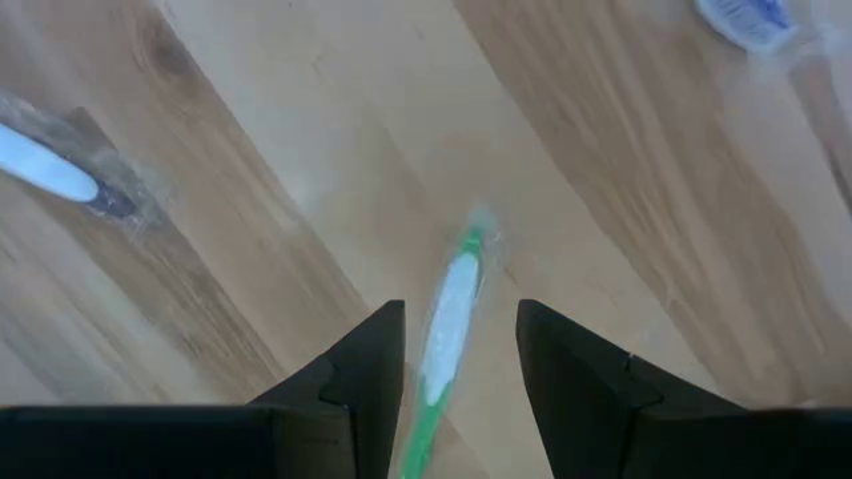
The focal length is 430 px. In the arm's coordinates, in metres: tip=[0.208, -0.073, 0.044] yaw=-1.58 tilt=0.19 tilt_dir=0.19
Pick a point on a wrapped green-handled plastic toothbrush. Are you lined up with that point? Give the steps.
Wrapped green-handled plastic toothbrush: pixel (446, 331)
Where the gripper would land: (461, 269)
Gap right in the picture ≈ -0.006 m
Gap up in the picture ≈ -0.025 m
Picture right, in the arm's axes = (cos(yaw), sin(yaw)) = (cos(-1.58), sin(-1.58)) = (-0.009, -1.000)
Picture up, in the arm's axes = (-sin(yaw), cos(yaw)) = (1.000, -0.009)
Move = gap right × picture right + gap up × picture up = -0.006 × (-0.009, -1.000) + (-0.025) × (1.000, -0.009) = (-0.025, 0.006) m
Goal = tip + move = (0.208, -0.073) + (-0.025, 0.006) = (0.183, -0.067) m
Length of the move = √((-0.025)² + 0.006²) = 0.026 m
Lined up (within 0.02 m)? 0.026 ≥ 0.02, so no
